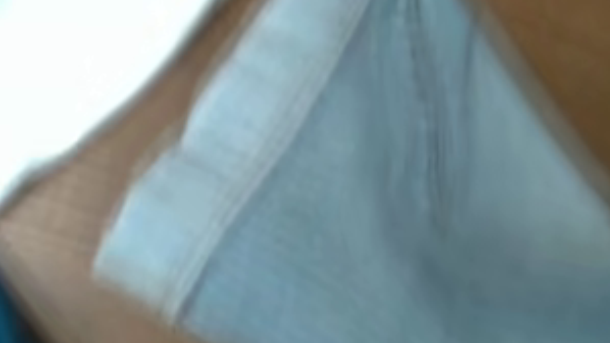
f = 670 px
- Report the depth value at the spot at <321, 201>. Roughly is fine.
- 0.25 metres
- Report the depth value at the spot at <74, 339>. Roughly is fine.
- 0.23 metres
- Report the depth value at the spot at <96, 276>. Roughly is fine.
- 0.24 metres
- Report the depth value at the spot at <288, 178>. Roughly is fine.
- 0.25 metres
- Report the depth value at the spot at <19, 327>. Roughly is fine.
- 0.23 metres
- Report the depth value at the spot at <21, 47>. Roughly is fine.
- 0.24 metres
